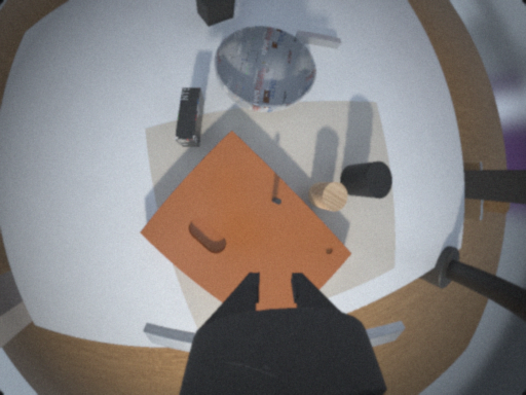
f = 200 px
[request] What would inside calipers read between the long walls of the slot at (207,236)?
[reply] 2 cm.
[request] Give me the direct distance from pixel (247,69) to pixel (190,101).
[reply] 8 cm.
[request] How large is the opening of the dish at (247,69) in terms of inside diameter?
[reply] 11 cm.
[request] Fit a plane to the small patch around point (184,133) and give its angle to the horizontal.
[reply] 1°.
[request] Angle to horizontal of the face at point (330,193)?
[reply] 1°.
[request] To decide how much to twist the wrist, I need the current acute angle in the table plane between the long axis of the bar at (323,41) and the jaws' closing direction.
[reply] 6°.
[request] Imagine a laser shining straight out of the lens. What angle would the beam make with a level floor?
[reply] 80°.
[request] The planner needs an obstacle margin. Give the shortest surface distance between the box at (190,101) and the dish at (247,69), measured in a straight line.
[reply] 2 cm.
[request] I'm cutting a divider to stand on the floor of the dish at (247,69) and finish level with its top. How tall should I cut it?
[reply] 2 cm.
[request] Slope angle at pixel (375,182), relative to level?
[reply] 0°.
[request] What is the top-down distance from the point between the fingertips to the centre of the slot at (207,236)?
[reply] 5 cm.
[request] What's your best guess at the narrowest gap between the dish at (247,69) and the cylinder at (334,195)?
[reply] 9 cm.
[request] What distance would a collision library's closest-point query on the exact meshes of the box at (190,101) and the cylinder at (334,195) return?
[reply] 13 cm.
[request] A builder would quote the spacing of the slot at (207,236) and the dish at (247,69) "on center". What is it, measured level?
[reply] 19 cm.
